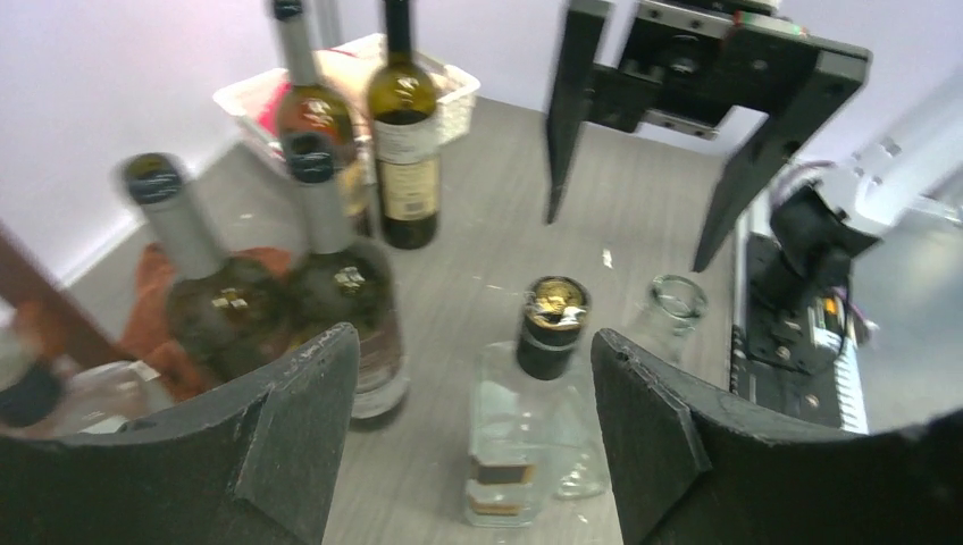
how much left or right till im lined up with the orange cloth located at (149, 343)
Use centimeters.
Looks like 31.1 centimeters left.
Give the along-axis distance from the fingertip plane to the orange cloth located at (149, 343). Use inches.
Roughly 6.4 inches ahead of the tips.
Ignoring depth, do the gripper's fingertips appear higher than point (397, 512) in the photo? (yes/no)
Yes.
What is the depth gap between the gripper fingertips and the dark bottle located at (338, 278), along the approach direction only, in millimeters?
Roughly 113 millimeters.
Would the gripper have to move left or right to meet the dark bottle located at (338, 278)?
left
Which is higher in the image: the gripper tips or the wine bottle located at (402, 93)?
The wine bottle located at (402, 93) is higher in the image.
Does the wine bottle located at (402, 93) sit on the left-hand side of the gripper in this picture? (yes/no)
Yes.
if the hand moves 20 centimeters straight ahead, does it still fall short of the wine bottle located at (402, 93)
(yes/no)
Yes.
